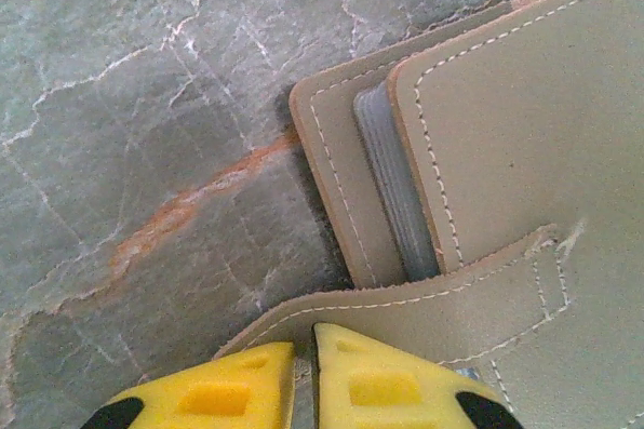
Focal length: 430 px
> Lateral shift needed to align the end effector with the card holder seen at x=514, y=135, in cm? Return JSON. Use signs: + is right.
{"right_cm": 4.1}
> I need the approach-axis distance from the fingertips to the spot seen at x=396, y=183. Use cm. Return JSON.
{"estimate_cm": 0.6}
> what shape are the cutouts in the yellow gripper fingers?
roughly rectangular, rounded corners
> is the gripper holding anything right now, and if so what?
nothing visible between the fingers
> I'm aiming for the spot seen at x=396, y=183: left or right from here? Return JSON.
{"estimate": "right"}
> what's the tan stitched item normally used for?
It's normally used for holding and carrying cards.
